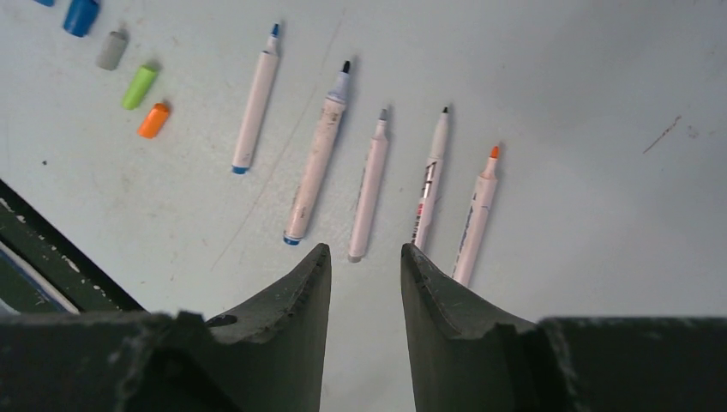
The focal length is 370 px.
In gripper-forward terms, how far away is the white orange-capped pen at <485, 184> from the tips?

Around 0.078 meters.

right shift needed to reach the white orange-capped pen at <485, 184>?

Yes.

